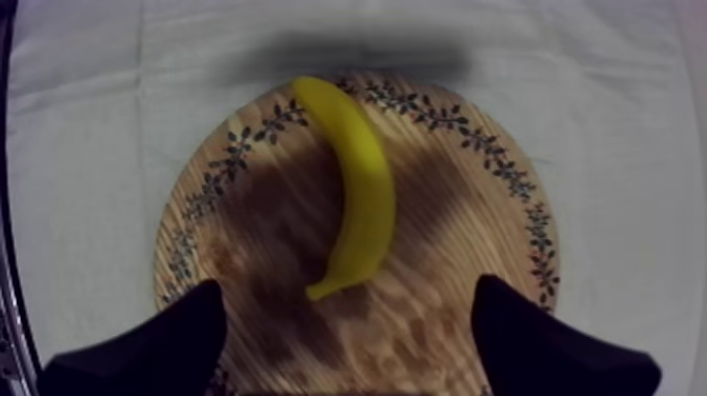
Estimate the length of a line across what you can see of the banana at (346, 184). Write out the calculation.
Actual span ≈ 12.5 cm
Opposite edges: (340, 90), (353, 284)
Apparent span = √((353 - 340)² + (284 - 90)²) = 194 px
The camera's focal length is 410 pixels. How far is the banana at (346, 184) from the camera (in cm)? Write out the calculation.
Depth = focal length · actual span / apparent span = 410 · 12.5 / 194 = 26.4 cm
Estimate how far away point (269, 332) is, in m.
0.278
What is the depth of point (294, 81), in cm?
25.1
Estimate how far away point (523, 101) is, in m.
0.298
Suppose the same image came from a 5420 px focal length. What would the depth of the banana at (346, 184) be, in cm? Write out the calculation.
Depth = focal length · actual span / apparent span = 5420 · 12.5 / 194 = 349.2 cm
